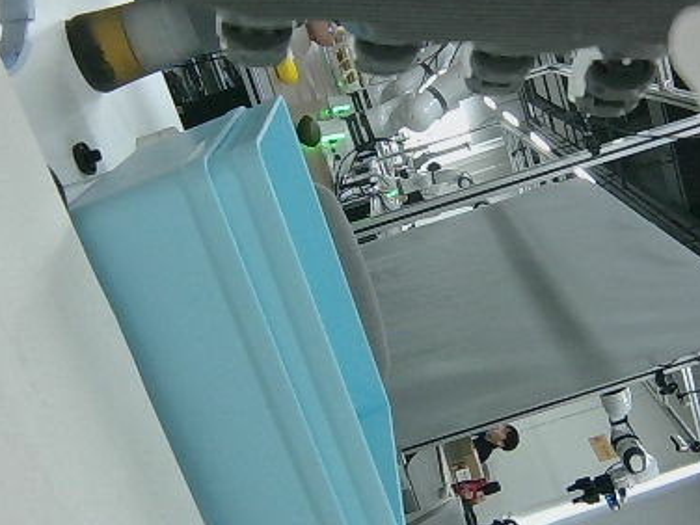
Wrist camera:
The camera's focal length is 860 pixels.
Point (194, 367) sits 56.9 cm from the camera.
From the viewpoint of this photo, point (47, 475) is 41.7 cm away.
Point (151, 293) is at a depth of 55.4 cm.
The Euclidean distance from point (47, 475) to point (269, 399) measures 18.3 cm.
